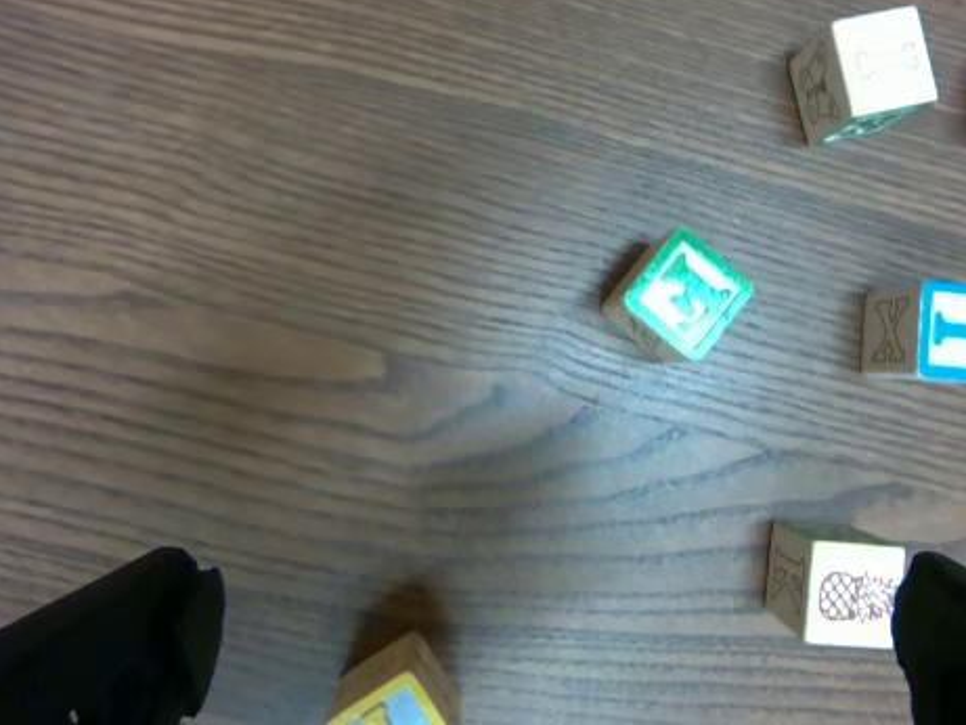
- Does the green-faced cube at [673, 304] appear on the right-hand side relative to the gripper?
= Yes
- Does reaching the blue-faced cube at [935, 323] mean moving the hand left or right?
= right
